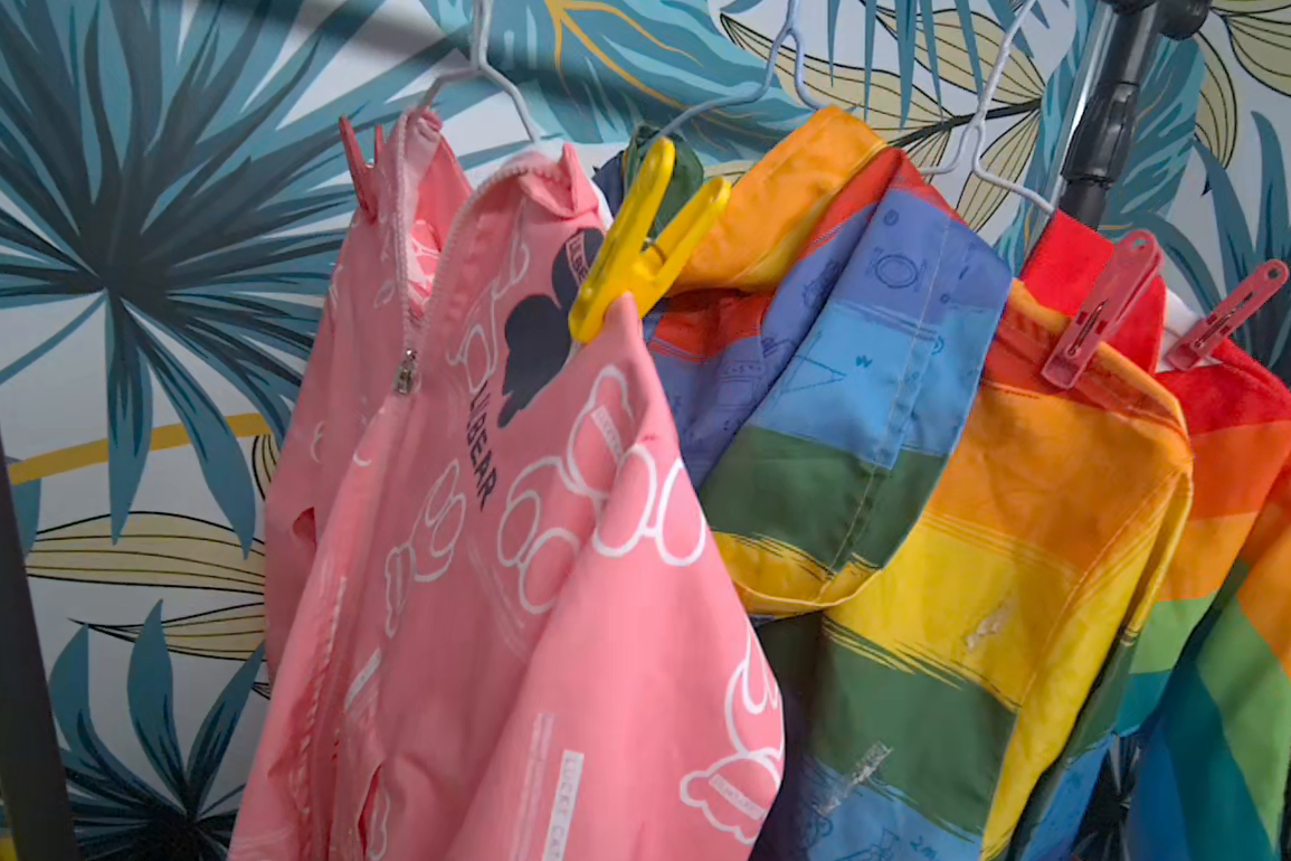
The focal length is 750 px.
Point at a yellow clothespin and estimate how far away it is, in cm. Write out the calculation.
Position in the image: (633, 266)
Opposite edges: (608, 232), (681, 269)
Size in pixels = √((681 − 608)² + (269 − 232)²) = 82 px
Real size ≈ 2.2 cm
Depth = focal length × real size ÷ size in pixels = 750 × 2.2 ÷ 82 = 20.1 cm
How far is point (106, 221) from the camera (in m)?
0.469
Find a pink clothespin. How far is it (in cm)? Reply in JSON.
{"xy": [1132, 266], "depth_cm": 27.1}
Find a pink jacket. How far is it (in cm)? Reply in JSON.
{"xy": [514, 779], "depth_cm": 20.1}
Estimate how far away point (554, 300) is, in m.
0.229
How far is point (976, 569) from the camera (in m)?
0.310
